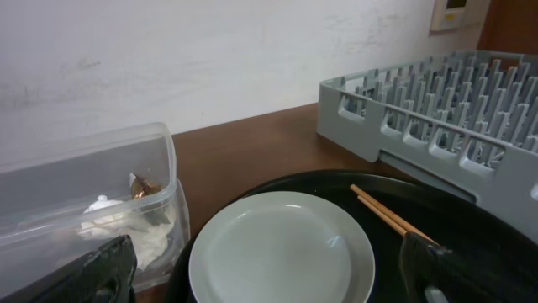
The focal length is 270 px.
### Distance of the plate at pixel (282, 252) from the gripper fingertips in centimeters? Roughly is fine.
22 cm

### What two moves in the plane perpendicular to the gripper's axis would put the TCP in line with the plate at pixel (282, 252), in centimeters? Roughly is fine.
2 cm to the right and 16 cm down

